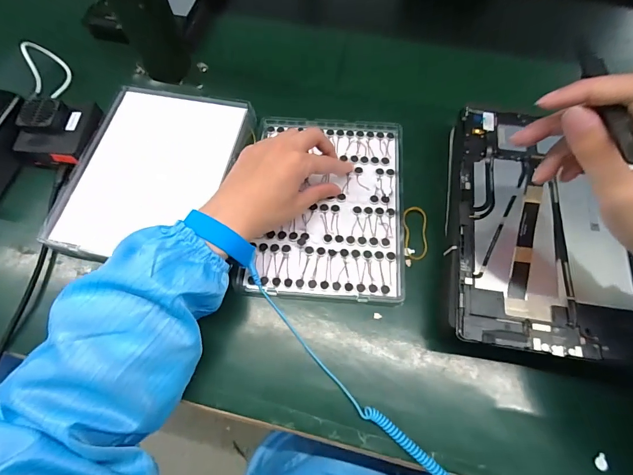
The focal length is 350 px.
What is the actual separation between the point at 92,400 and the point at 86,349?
0.037 m

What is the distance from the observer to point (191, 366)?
0.966 ft

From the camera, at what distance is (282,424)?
29.8 cm

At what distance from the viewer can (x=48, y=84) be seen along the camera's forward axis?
17.07 inches

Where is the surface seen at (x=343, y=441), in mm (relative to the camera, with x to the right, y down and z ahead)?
(23, 173, 296)

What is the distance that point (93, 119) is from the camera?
1.318 feet

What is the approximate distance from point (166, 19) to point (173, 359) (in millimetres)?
372

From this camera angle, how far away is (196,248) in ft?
0.927

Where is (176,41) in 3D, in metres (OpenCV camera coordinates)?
(-0.171, -0.240, 0.428)

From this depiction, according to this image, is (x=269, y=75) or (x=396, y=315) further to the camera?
(x=269, y=75)

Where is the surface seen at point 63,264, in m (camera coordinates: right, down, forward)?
(-0.269, 0.029, 0.371)

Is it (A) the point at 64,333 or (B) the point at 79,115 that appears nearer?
(A) the point at 64,333

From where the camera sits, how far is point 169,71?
44.1 centimetres

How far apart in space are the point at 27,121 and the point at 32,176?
0.278 feet

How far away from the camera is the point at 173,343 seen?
275 mm

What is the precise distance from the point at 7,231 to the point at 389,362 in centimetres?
53.6

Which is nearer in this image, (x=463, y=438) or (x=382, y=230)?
(x=463, y=438)

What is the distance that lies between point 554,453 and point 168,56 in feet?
1.852

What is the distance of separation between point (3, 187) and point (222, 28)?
347 mm

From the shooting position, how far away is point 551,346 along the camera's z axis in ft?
0.898

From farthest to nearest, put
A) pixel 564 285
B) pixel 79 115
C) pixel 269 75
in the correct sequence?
pixel 269 75, pixel 79 115, pixel 564 285

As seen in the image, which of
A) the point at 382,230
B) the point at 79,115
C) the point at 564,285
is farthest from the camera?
the point at 79,115

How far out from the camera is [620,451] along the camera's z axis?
28.2 centimetres
